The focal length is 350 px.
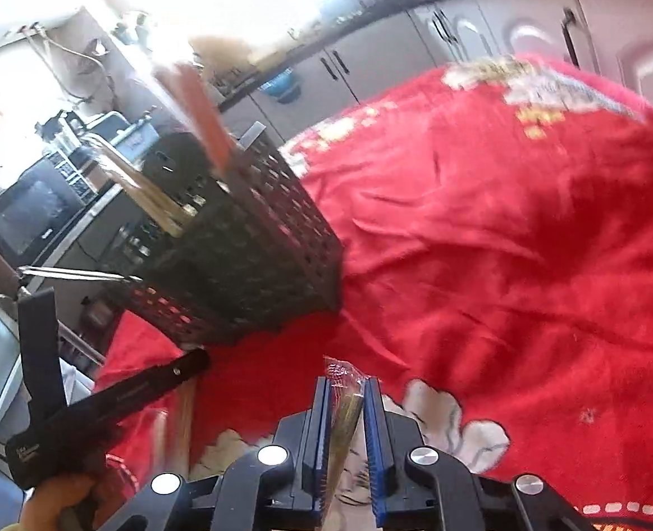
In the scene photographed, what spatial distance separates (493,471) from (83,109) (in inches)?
88.24

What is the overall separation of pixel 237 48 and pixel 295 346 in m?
2.157

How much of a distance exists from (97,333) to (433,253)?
132.8 centimetres

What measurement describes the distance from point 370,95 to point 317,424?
162.9 cm

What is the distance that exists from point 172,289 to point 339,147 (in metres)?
0.291

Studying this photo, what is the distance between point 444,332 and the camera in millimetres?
167

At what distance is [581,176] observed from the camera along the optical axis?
0.539 ft

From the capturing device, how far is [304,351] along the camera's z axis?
22.2 centimetres

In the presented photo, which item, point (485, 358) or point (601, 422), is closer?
point (601, 422)

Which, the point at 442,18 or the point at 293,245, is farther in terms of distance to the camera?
the point at 442,18

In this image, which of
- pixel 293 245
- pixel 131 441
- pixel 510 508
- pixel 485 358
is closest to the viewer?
pixel 510 508

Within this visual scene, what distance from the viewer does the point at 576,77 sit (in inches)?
11.31

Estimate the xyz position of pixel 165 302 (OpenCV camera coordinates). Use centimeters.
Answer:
(-13.2, 2.7, 25.9)

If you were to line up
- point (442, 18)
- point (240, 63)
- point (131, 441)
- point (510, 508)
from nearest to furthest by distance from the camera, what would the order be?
1. point (510, 508)
2. point (131, 441)
3. point (442, 18)
4. point (240, 63)

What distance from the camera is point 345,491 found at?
0.446ft

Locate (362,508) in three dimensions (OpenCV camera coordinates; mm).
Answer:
(15, 108, 125)

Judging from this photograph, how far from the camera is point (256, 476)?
67mm

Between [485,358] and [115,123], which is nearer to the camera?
[485,358]

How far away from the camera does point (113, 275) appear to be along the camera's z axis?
249 mm

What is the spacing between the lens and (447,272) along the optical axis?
18.7 cm

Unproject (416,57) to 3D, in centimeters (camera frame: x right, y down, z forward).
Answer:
(38.6, -96.0, 132.9)

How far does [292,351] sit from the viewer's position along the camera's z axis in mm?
229

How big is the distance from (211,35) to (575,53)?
82.55 inches
